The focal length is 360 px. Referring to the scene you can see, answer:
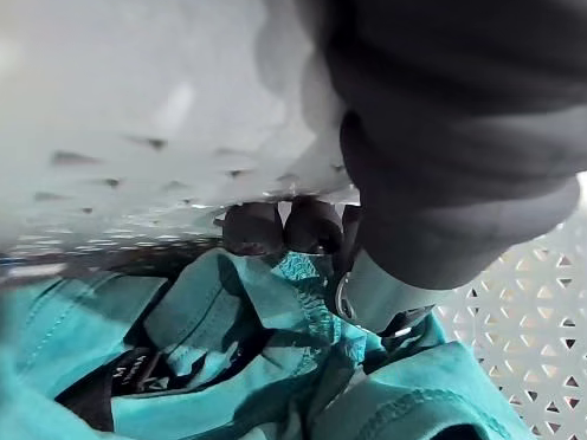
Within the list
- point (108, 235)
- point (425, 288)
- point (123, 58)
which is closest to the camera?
point (123, 58)

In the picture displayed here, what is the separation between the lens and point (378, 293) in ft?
0.283

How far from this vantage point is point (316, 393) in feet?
0.389

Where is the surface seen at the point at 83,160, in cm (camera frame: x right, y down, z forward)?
(-3.9, -1.1, 7.1)

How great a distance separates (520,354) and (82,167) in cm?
20.8

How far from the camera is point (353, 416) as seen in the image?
0.100m

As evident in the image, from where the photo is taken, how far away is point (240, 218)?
4.22 inches

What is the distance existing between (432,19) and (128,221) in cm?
10.5

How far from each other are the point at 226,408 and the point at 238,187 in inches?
3.10

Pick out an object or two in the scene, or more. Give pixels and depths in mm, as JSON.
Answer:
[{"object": "teal garment", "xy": [120, 344], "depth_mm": 135}]

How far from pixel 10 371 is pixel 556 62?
13.6 centimetres

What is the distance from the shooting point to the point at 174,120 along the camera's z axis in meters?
0.063

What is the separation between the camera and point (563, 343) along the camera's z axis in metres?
0.165

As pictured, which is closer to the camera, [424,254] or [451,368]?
[424,254]

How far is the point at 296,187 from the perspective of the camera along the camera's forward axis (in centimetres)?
10.0

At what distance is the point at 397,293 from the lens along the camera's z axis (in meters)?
0.082

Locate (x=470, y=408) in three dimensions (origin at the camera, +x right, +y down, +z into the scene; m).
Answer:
(0.049, 0.052, 0.094)

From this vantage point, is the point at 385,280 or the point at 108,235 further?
the point at 108,235
